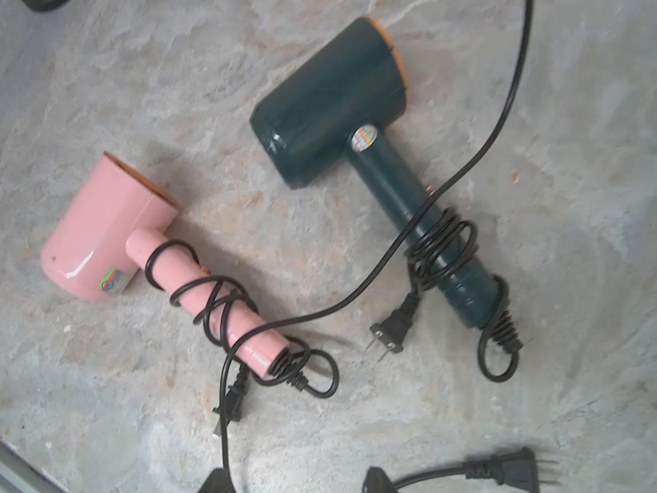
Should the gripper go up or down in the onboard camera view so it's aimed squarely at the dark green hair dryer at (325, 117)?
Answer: up
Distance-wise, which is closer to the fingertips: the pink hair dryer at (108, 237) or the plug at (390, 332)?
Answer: the plug
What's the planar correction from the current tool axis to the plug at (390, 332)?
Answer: right by 7.1 cm / down by 5.1 cm
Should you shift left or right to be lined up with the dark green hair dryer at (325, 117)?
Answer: right
